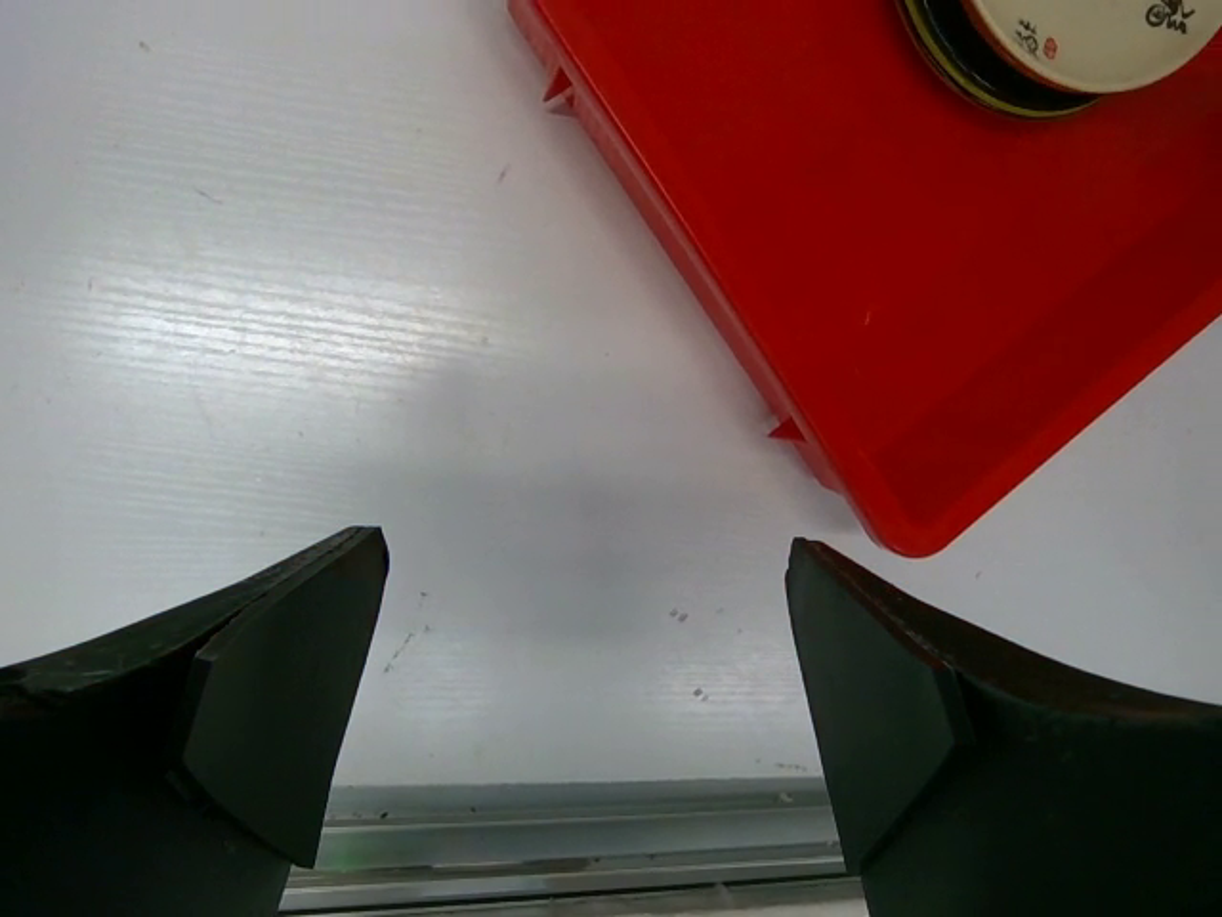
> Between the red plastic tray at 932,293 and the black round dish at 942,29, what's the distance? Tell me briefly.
11.3 cm
